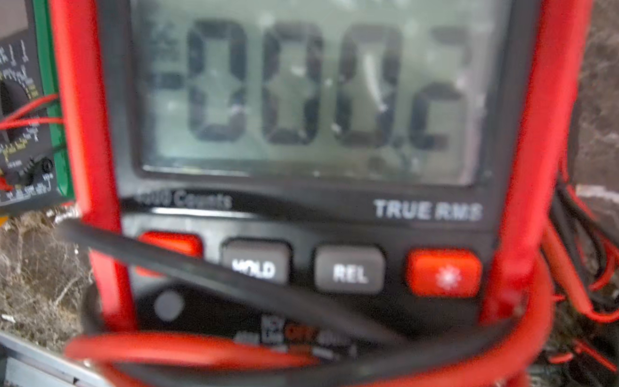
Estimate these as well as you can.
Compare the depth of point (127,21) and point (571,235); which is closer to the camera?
point (127,21)
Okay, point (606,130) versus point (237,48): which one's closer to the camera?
point (237,48)
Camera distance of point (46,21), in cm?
22.4
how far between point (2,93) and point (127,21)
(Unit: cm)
26.3
